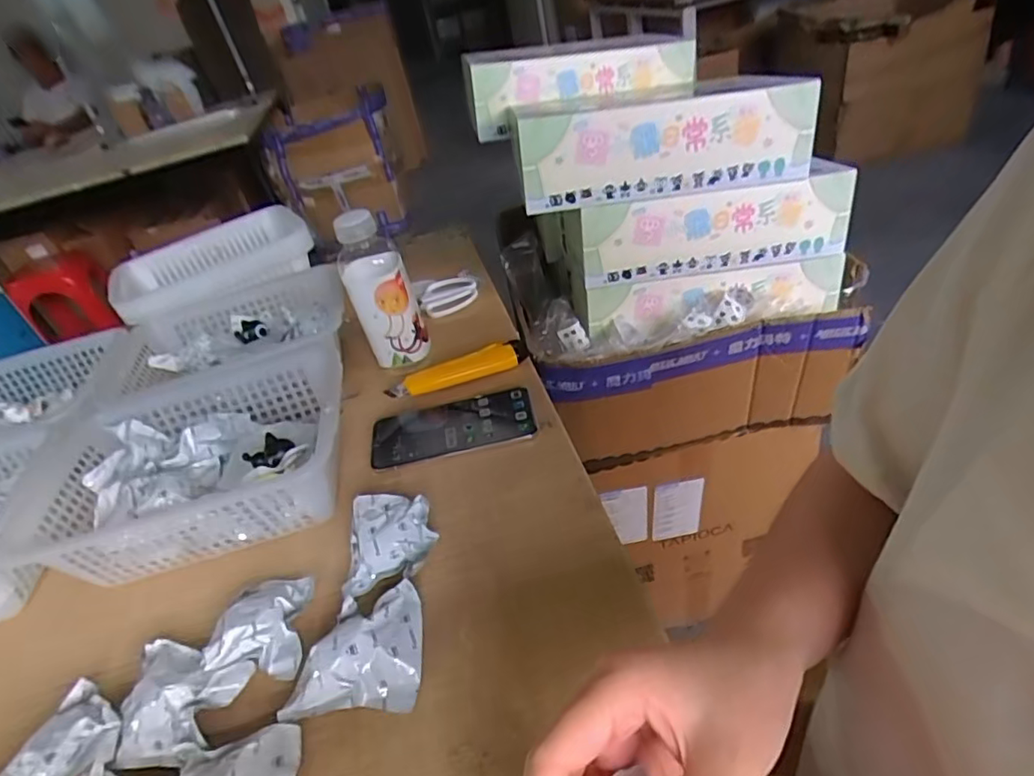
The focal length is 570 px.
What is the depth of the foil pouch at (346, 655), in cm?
37.7
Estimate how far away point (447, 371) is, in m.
0.614
